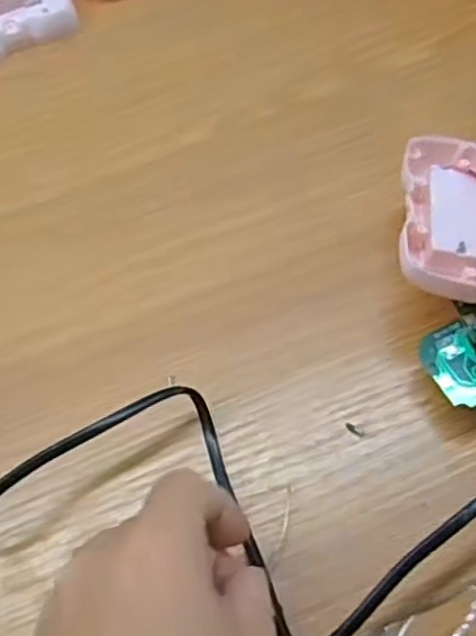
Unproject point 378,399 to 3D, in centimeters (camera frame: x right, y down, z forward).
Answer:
(6.3, 3.6, 32.8)

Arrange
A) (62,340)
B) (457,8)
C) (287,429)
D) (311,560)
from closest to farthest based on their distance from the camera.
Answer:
1. (311,560)
2. (287,429)
3. (62,340)
4. (457,8)

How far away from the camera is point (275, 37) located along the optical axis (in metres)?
0.46

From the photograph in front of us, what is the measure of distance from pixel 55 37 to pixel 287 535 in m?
0.35

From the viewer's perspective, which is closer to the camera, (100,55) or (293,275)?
(293,275)

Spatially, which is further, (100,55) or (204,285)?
(100,55)

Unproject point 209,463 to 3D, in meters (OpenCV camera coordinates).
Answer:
(-0.012, 0.063, 0.318)

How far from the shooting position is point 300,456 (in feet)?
1.04

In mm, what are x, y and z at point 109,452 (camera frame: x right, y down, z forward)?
(-57, 60, 325)

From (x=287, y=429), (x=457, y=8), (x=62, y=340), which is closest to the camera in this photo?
(x=287, y=429)

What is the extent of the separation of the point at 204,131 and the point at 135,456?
201 mm

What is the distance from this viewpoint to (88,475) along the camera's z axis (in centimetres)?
32.2

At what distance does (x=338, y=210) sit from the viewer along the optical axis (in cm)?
38.3

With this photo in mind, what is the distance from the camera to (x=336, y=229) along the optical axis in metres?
0.38

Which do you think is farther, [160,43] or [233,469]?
[160,43]

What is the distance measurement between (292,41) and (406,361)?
23.4 cm

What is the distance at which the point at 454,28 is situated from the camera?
451mm

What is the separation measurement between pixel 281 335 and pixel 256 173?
10.4cm

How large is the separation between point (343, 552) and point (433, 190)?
0.547 ft

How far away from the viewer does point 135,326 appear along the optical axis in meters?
0.36

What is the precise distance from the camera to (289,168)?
40.3 cm

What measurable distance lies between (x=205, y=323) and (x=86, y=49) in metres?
0.22

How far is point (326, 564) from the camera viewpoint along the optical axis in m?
0.29
